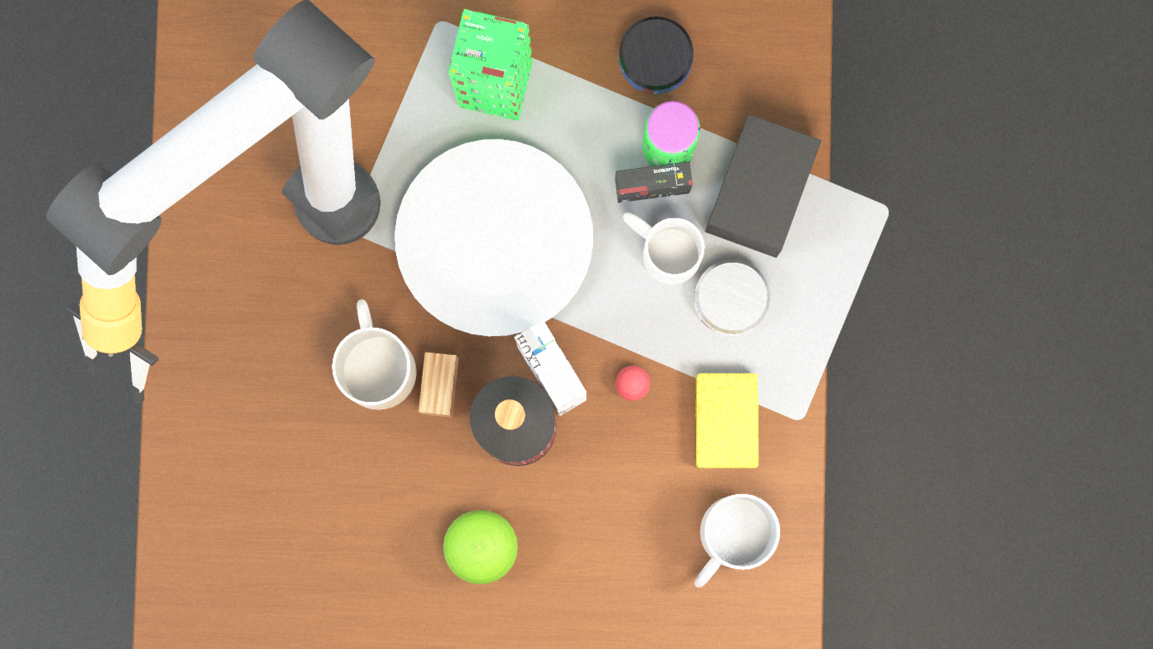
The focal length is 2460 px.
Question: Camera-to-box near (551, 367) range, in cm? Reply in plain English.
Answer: The depth of the box near (551, 367) is 263 cm.

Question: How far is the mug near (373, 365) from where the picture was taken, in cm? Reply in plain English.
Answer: From the lens, the mug near (373, 365) is about 280 cm away.

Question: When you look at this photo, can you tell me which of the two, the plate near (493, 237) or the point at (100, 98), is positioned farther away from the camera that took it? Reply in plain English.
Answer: Between the plate near (493, 237) and the point at (100, 98), the one lying at greater depth is the point at (100, 98).

